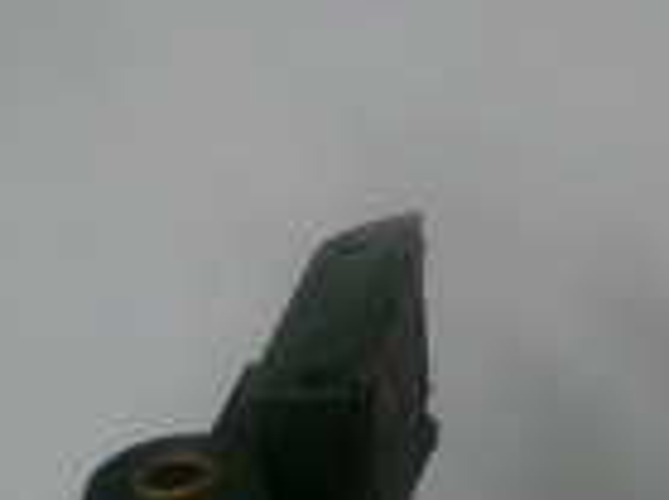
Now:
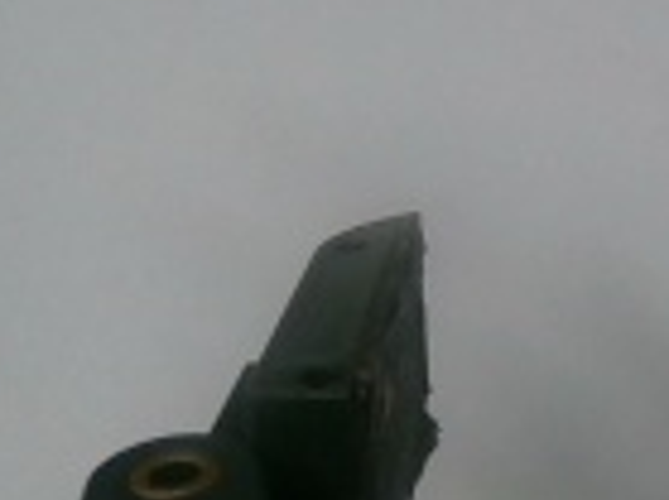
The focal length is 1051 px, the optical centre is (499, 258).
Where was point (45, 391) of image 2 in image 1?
[136, 404]
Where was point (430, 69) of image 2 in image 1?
[540, 73]
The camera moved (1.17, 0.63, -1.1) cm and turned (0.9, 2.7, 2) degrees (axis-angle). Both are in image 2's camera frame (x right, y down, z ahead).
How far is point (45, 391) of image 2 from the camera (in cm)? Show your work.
Same point in image 1: (136, 404)
Lens distortion: small
Without the rotation = (136, 404) rotated by (-0.9, -2.7, -2) degrees = (84, 437)
Disparity in y = 437 - 391 = 46 px
Pixels from centre = 437 - 258 = 179 px
Depth = (focal length · move down - pixels from centre · move ahead) / disparity = (1051 · 0.63 - 179 · (-1.1)) / 46 = (662.13 - (-196.9)) / 46 = 859.03 / 46 = 18.7 cm
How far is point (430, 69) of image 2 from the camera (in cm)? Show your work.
Same point in image 1: (540, 73)
Lens distortion: small
Without the rotation = (540, 73) rotated by (-0.9, -2.7, -2) degrees = (484, 90)
Disparity in x = 484 - 430 = 54 px
Pixels from centre = 484 - 499 = -15 px
Depth = (focal length · move right - pixels from centre · move ahead) / disparity = (1051 · 1.17 - (-15) · (-1.1)) / 54 = (1229.67 - 16.5) / 54 = 1213.17 / 54 = 22.5 cm
